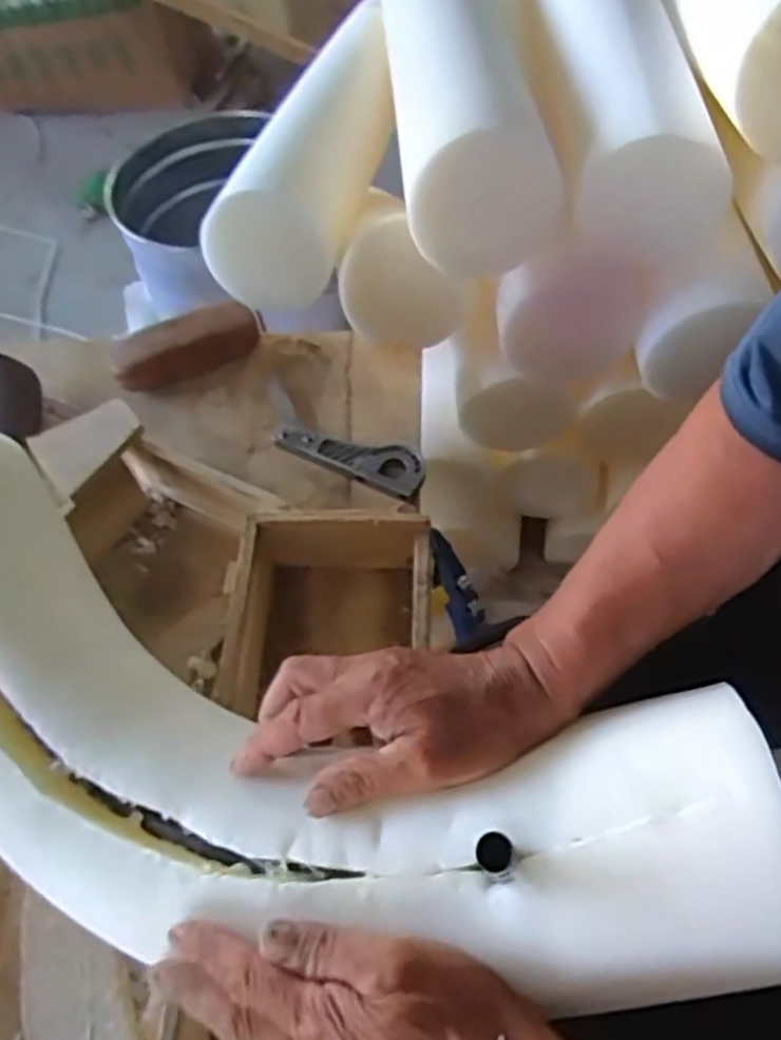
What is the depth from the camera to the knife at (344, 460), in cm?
75.8
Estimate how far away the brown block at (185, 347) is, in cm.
84.3
